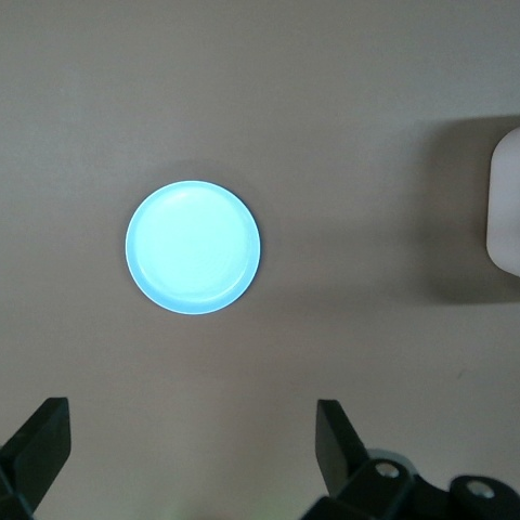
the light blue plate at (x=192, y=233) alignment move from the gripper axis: Left: 2.8 cm, then up: 6.8 cm.
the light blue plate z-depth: 58.8 cm.
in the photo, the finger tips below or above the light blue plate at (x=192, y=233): Below.
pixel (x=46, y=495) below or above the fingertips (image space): Below.
